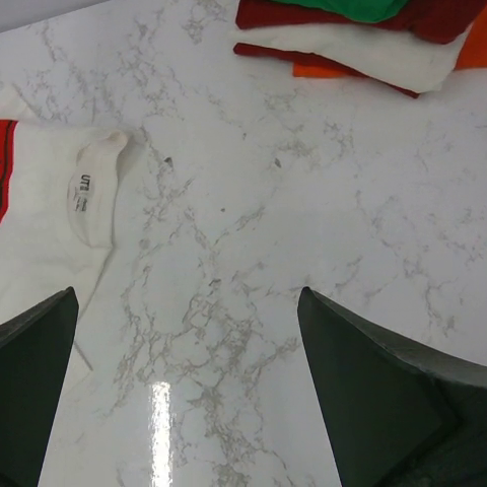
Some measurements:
range to the cloth near (441, 20) from gripper tips (mm) = 367
